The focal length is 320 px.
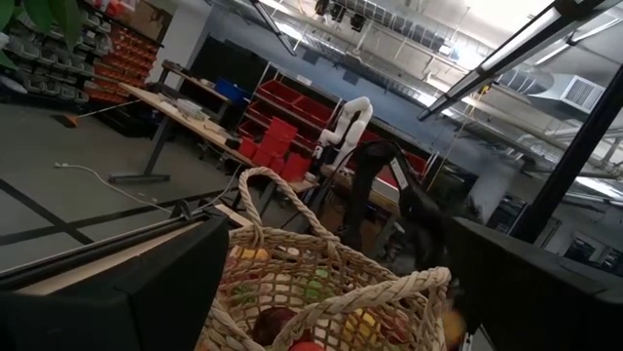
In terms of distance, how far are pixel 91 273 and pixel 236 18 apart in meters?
5.24

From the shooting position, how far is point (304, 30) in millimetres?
4583

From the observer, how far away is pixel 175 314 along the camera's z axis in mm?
74

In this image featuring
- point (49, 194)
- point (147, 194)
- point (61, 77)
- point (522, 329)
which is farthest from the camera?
point (61, 77)

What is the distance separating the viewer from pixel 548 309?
0.219 ft

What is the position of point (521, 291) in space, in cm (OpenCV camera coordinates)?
(4.9, 2.6, 7.4)

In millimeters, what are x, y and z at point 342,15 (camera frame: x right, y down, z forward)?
(374, -2176, 4170)

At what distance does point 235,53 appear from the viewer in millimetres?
4633

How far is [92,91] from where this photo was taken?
360.4 centimetres

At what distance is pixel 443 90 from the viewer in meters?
4.04

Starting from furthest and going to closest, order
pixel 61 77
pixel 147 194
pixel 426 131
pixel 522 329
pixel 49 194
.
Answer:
pixel 426 131, pixel 61 77, pixel 147 194, pixel 49 194, pixel 522 329

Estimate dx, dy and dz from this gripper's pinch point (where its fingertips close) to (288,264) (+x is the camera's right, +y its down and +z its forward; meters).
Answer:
(-0.048, 0.107, 0.355)

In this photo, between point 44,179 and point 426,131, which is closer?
point 44,179

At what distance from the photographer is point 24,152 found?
2.38 meters

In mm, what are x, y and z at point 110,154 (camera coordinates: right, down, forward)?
(-2007, -240, 3082)

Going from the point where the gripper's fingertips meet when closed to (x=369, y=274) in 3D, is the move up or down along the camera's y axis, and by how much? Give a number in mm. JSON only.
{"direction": "down", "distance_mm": 113}

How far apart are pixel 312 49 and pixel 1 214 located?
13.866 ft

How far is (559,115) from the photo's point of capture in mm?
3549

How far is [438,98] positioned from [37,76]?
4668 mm

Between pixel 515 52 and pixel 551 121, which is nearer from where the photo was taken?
pixel 515 52

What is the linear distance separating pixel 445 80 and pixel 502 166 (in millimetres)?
1640

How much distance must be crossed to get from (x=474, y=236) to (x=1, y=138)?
337.6 cm

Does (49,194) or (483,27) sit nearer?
(49,194)

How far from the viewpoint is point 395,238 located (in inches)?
129.31

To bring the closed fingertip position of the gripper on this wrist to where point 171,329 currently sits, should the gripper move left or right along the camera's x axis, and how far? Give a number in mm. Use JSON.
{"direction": "left", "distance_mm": 43}

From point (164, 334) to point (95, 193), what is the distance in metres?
2.79

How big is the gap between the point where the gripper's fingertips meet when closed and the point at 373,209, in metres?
2.52
